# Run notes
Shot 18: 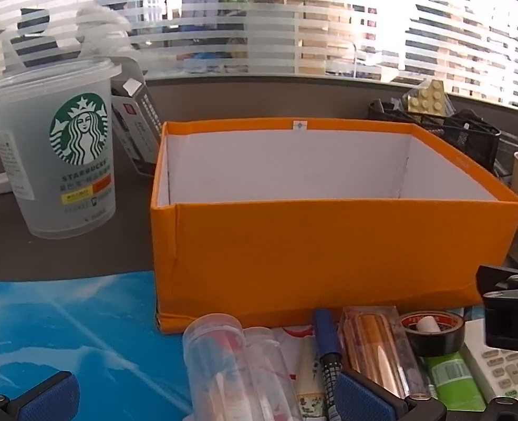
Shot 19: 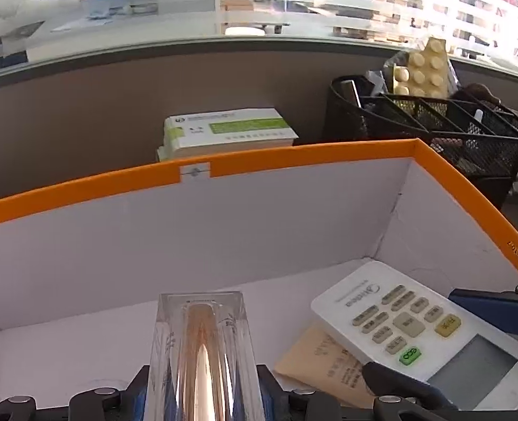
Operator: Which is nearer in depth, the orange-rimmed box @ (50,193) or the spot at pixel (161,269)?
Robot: The orange-rimmed box @ (50,193)
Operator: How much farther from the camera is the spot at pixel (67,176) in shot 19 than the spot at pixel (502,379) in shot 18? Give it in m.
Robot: 0.087 metres
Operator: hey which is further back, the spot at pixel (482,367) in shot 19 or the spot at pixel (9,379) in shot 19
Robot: The spot at pixel (9,379) in shot 19
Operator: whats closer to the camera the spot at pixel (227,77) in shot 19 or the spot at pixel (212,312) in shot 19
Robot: The spot at pixel (212,312) in shot 19
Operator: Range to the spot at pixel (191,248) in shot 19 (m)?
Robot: 0.221 metres
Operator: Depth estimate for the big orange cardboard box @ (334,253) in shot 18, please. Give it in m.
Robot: 0.259 metres
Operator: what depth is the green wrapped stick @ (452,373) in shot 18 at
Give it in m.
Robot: 0.224 metres
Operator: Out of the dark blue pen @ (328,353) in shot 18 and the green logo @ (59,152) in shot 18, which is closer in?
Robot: The dark blue pen
